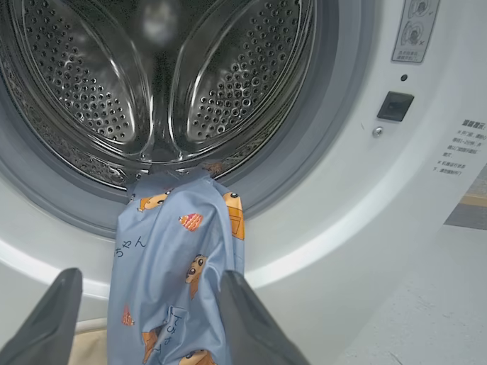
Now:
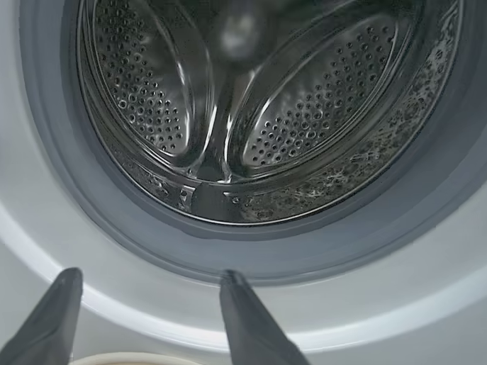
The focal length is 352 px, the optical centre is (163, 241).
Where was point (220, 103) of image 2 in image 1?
[155, 87]
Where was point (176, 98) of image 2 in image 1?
[116, 90]
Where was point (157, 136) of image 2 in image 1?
[106, 128]
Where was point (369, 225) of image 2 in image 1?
[273, 167]
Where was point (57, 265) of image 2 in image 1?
[19, 251]
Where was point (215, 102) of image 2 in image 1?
[150, 87]
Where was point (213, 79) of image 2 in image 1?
[142, 66]
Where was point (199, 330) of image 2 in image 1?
hidden
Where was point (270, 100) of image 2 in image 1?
[200, 75]
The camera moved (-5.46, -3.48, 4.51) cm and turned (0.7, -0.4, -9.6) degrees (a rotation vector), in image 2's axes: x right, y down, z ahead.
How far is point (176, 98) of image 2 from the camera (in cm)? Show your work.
Same point in image 1: (116, 90)
Lens distortion: small
Corrected for the turn = (116, 90) rotated by (-0.7, 0.4, 9.6) degrees = (144, 90)
Disparity in x = 144 - 176 = -32 px
Pixels from centre = 144 - 163 = -19 px
Depth = (focal length · move right - pixels from centre · move ahead) / disparity = (352 · (-5.46) - (-19) · 4.51) / (-32) = (-1921.92 - (-85.69)) / (-32) = -1836.23 / (-32) = 57.4 cm
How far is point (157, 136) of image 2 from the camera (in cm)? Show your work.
Same point in image 1: (106, 128)
Lens distortion: small
Corrected for the turn = (106, 128) rotated by (-0.7, 0.4, 9.6) degrees = (128, 125)
Disparity in x = 128 - 157 = -29 px
Pixels from centre = 128 - 163 = -35 px
Depth = (focal length · move right - pixels from centre · move ahead) / disparity = (352 · (-5.46) - (-35) · 4.51) / (-29) = (-1921.92 - (-157.85)) / (-29) = -1764.07 / (-29) = 60.8 cm
